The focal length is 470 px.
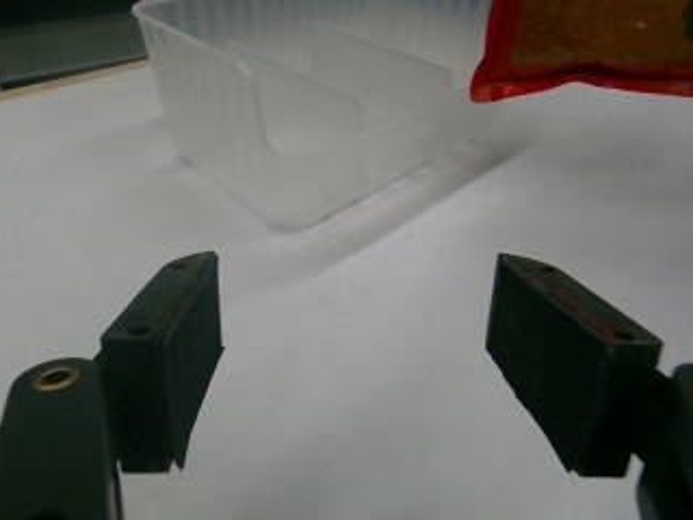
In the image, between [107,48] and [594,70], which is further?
[107,48]

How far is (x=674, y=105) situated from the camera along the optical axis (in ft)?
1.465

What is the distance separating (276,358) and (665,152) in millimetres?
344

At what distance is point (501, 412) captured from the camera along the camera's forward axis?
0.193 m

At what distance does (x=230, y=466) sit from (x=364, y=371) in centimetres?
6.6

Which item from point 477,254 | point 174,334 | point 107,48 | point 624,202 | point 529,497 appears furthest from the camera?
point 107,48

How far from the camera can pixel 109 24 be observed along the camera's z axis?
1502mm

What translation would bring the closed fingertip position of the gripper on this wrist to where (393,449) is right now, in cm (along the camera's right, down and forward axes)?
(1.6, 6.3, 6.2)

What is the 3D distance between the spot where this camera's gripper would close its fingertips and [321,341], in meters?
0.102

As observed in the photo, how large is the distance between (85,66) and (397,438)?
177.4cm

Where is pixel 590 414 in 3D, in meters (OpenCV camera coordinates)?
(0.037, 0.024, 0.074)

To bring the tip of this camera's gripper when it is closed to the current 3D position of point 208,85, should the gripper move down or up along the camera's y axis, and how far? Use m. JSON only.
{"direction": "up", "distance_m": 0.094}

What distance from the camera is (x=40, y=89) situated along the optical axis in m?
0.375

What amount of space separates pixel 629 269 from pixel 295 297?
0.600 ft

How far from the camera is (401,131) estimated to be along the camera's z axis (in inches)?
10.74

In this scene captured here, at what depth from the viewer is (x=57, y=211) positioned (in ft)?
0.860

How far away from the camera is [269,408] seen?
0.603 feet

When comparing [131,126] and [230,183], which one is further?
[131,126]

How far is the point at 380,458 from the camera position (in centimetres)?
17.3

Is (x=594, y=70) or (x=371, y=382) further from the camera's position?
(x=594, y=70)

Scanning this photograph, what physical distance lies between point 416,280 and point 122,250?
156 mm

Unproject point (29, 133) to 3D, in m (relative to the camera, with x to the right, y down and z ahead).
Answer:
(-0.230, -0.092, 0.322)

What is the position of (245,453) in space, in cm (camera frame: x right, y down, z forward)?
(-3.7, 7.1, 16.9)

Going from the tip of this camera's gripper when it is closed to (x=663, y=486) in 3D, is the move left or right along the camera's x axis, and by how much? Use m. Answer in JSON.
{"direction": "right", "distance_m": 0.042}

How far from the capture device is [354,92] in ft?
1.150

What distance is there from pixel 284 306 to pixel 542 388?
0.152m

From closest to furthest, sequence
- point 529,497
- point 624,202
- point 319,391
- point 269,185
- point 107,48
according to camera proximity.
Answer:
point 529,497, point 319,391, point 269,185, point 624,202, point 107,48
